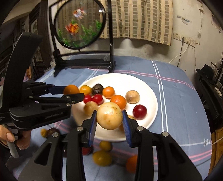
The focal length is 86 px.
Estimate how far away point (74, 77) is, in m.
0.39
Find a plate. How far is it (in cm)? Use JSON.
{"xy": [150, 97], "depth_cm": 24.7}
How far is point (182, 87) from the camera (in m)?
0.28
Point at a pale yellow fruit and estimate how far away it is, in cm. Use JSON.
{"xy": [109, 115], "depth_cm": 9.9}
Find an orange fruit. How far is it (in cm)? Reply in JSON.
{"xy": [71, 90], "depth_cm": 15.6}
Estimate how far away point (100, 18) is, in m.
0.26
